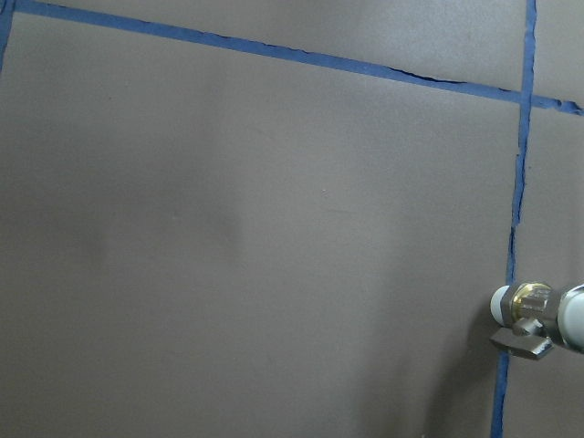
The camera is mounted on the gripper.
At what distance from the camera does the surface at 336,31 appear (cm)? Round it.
33 cm
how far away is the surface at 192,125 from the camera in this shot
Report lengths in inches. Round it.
12 in
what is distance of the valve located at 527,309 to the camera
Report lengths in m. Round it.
0.28 m
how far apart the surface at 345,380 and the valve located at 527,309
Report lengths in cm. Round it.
13 cm
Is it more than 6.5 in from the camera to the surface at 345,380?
yes
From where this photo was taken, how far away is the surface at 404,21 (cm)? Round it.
34 cm
